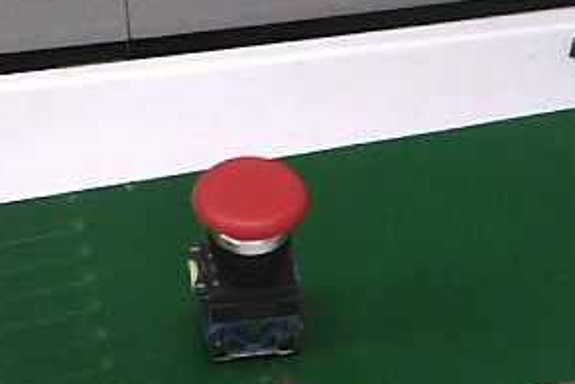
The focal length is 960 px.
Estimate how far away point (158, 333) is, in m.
0.371
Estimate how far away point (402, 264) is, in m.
0.398
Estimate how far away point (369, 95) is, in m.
0.587
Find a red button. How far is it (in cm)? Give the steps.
Location: (253, 197)
Opposite edges: (191, 197), (308, 197)
Apparent size = 308 - 191 = 117 px
Actual size ~ 3.8 cm
Distance = focal length * actual size / apparent size = 960 * 3.8 / 117 = 31.2 cm
